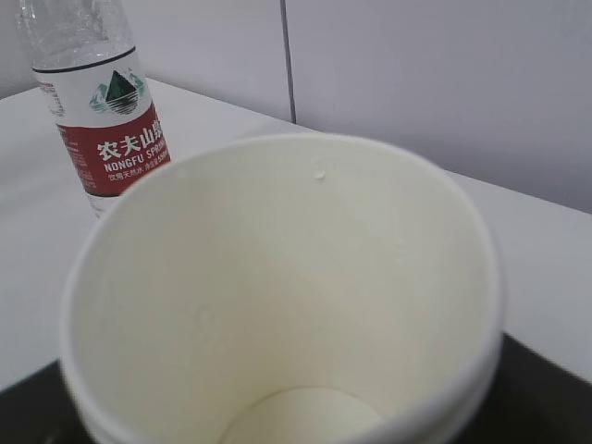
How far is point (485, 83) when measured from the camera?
1.091 ft

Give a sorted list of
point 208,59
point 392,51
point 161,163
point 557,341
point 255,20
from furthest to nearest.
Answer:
1. point 208,59
2. point 255,20
3. point 392,51
4. point 161,163
5. point 557,341

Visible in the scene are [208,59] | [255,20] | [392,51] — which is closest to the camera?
[392,51]

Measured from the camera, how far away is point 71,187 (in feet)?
1.401

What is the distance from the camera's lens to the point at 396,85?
1.256ft

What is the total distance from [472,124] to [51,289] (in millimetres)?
326

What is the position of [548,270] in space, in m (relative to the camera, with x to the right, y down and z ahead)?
(0.141, 0.037, 0.257)

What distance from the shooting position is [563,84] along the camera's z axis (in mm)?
300

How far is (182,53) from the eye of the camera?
574mm

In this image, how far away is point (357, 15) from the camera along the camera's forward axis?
0.376 metres

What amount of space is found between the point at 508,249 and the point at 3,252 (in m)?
0.360

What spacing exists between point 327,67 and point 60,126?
239 mm

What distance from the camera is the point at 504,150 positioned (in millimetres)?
349

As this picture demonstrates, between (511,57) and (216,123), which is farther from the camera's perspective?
(216,123)

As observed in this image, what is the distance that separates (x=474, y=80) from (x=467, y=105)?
0.020 metres

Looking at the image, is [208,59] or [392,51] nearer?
[392,51]

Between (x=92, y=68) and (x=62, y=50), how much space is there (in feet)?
0.054

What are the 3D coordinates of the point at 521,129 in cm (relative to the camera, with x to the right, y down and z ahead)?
(16.2, -5.5, 33.2)

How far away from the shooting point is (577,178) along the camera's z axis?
0.324 metres

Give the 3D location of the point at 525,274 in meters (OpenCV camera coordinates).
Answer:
(0.128, 0.039, 0.257)

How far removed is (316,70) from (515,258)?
254mm

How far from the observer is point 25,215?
39.3 cm

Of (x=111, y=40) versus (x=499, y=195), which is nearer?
(x=111, y=40)
